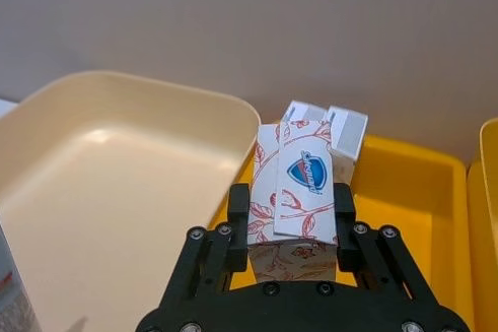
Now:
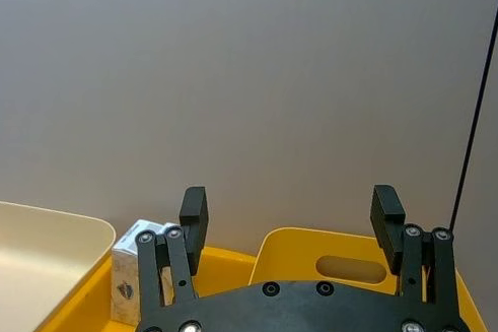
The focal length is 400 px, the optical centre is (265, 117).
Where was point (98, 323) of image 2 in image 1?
hidden
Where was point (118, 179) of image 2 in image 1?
[263, 48]
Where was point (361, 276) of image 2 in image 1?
out of view
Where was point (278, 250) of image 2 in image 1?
[492, 151]
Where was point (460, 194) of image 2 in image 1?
out of view
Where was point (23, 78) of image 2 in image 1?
out of view
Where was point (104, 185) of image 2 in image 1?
[245, 55]
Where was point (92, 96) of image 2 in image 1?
out of view
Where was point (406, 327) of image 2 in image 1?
on the gripper
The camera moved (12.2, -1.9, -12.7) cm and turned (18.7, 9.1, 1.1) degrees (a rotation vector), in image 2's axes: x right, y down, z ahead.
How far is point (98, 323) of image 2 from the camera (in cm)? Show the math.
Same point in image 1: hidden, so can't triangulate
Depth by eye ≈ 43.0 cm
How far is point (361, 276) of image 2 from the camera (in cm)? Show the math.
Same point in image 1: out of view, so can't triangulate
Depth by eye ≈ 46.4 cm
